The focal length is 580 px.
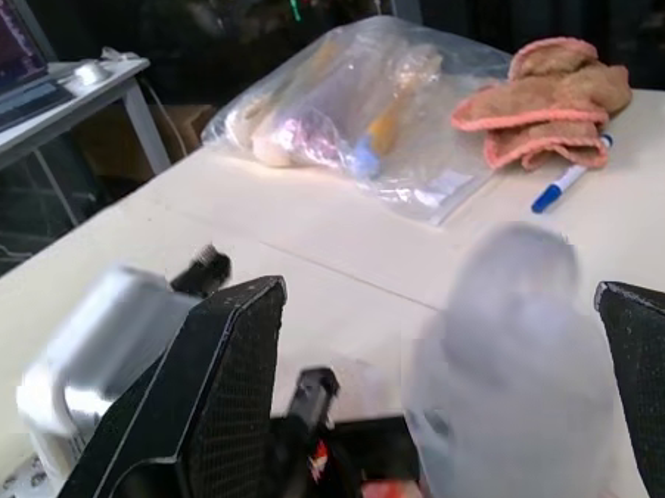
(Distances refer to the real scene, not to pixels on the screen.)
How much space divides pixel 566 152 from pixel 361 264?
21.6cm

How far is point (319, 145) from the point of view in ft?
2.147

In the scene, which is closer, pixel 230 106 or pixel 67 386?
pixel 67 386

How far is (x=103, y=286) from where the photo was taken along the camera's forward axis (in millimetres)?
142

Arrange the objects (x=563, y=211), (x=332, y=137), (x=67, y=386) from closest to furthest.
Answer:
(x=67, y=386) < (x=563, y=211) < (x=332, y=137)

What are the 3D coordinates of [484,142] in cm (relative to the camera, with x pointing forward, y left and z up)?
(61.0, -16.0, 11.2)

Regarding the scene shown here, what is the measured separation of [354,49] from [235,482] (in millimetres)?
788

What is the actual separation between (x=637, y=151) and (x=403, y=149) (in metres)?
0.236

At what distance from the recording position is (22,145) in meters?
1.359

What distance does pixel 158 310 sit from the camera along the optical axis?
143 millimetres

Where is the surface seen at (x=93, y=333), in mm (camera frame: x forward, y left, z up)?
(134, 55, -20)

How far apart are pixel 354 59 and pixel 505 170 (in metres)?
0.297

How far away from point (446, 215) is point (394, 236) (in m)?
0.053

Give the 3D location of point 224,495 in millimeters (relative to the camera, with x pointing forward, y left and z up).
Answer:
(68, 13, -29)

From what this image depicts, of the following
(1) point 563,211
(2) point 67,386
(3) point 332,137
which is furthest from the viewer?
(3) point 332,137

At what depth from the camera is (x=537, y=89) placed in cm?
59.7

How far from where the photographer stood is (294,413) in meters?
0.176

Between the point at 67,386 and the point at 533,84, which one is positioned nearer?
the point at 67,386

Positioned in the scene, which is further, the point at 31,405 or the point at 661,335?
the point at 31,405

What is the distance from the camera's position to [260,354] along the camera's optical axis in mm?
83

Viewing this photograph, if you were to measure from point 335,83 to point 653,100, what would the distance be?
0.369 meters

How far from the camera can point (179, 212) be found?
704 millimetres

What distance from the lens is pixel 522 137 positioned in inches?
22.51
